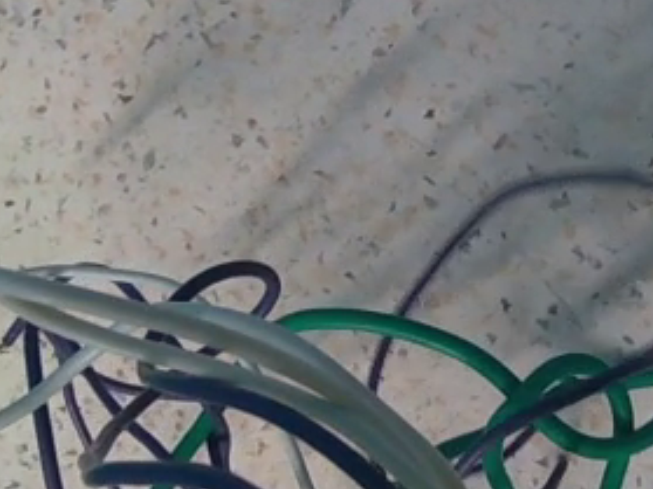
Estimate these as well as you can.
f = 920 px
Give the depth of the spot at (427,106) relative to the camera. Around 15.6cm.
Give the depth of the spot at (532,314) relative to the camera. Around 15.7cm.
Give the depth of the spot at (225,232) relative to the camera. Around 18.2cm.
